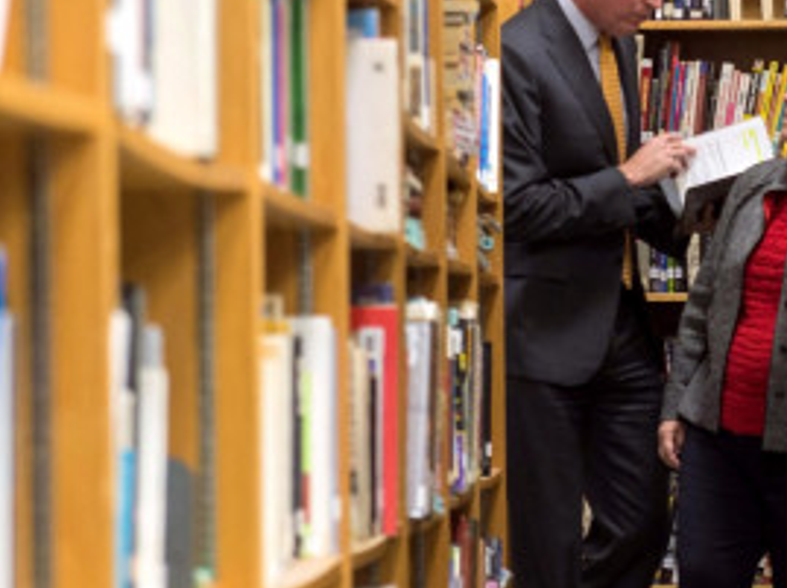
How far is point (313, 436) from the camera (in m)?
2.40
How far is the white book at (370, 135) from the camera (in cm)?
271.3
